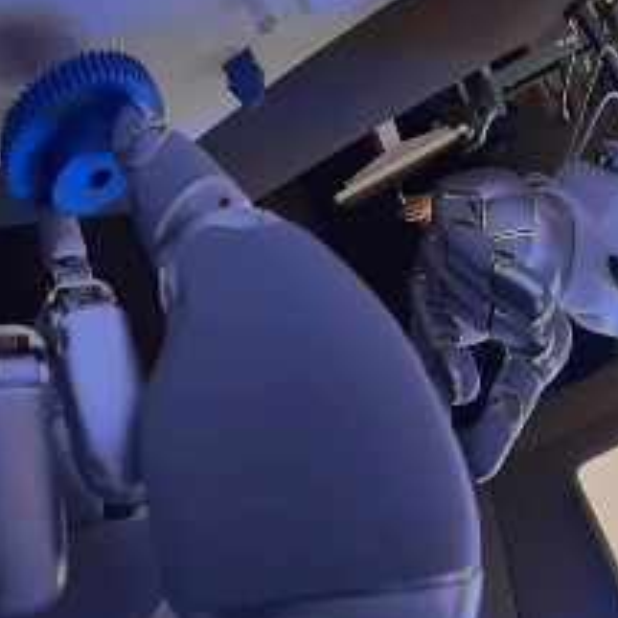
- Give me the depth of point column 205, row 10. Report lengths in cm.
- Maybe 14.9 cm.
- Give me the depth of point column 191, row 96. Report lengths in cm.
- Maybe 21.5 cm.
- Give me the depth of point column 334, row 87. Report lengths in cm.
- Maybe 34.7 cm.
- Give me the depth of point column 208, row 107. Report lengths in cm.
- Maybe 24.3 cm.
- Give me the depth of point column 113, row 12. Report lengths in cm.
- Maybe 11.6 cm.
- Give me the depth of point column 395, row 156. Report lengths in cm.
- Maybe 154.5 cm.
